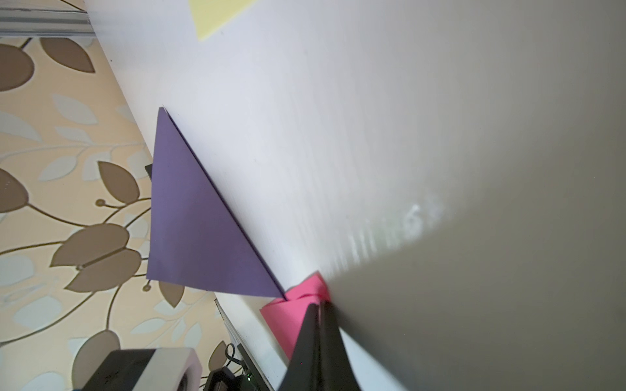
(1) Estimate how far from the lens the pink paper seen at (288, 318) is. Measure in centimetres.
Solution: 13.3 centimetres
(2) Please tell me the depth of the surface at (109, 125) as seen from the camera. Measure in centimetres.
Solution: 54.4 centimetres
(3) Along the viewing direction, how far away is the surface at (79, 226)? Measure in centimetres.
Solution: 51.8 centimetres
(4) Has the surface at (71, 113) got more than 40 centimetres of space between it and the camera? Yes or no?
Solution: yes
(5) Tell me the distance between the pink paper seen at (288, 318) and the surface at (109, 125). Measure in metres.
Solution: 0.685 metres
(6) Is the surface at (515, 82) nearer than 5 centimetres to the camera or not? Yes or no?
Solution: yes
